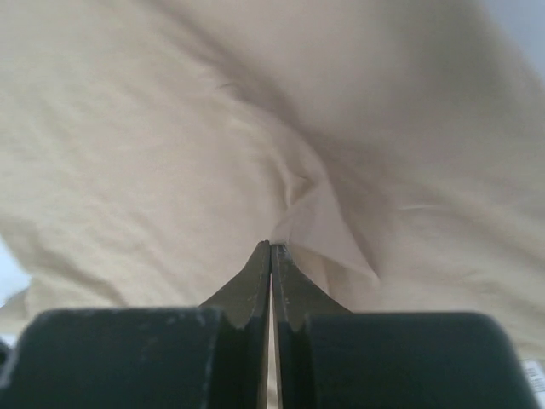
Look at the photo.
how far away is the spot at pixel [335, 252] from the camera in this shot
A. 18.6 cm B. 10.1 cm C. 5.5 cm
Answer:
A
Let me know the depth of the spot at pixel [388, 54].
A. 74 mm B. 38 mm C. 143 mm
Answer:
C
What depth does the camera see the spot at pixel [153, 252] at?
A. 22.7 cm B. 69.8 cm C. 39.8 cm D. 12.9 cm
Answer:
A
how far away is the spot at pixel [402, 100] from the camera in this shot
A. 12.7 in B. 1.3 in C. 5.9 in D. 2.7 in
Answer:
C
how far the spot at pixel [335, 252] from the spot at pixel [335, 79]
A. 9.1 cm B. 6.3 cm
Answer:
A
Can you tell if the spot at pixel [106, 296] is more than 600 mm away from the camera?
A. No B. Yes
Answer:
A
